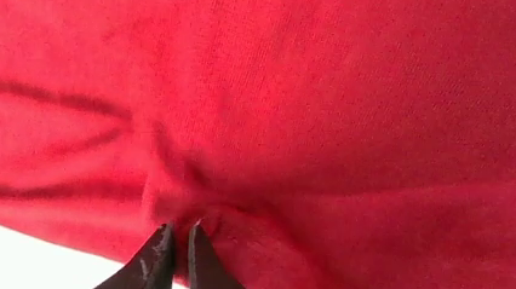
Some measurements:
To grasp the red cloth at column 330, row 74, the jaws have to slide right.
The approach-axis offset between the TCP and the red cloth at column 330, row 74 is 4 cm.
